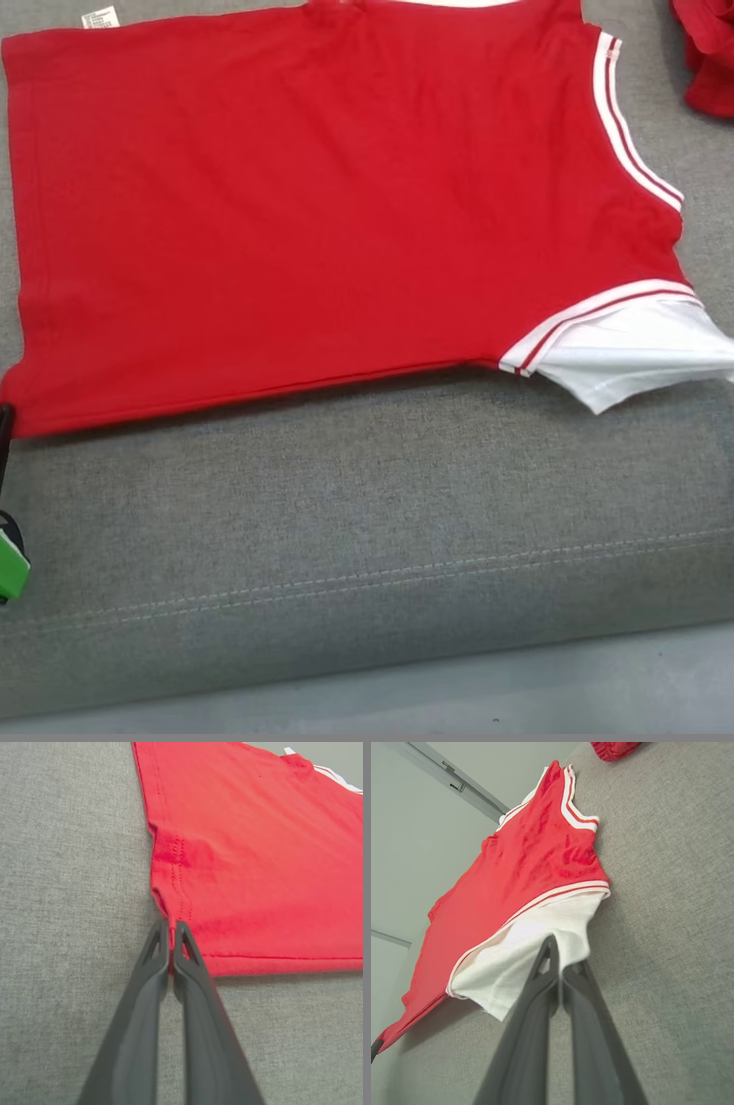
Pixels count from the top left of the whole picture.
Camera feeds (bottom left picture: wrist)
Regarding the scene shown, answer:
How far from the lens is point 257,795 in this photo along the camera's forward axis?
233mm

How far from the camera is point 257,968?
0.479ft

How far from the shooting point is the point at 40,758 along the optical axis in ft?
0.489

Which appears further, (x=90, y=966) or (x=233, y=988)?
(x=233, y=988)

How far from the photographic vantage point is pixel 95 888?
12.5 centimetres

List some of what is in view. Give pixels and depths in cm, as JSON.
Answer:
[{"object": "red garment", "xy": [293, 868], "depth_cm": 20.2}]

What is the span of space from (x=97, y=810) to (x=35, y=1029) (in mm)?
125

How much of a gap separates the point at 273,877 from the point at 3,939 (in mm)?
173

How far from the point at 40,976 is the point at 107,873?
0.062 m

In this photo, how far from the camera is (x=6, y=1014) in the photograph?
0.091 meters

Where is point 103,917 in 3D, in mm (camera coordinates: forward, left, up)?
(121, 39, 3)

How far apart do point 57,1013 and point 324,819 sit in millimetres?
300

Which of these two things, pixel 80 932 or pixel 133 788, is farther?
pixel 133 788

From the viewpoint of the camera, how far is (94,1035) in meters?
0.101

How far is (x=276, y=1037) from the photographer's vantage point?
5.43 inches

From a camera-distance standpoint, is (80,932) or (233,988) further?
(233,988)

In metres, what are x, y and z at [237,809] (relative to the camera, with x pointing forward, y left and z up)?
(0.209, -0.047, 0.096)

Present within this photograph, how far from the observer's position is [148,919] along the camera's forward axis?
0.130 metres
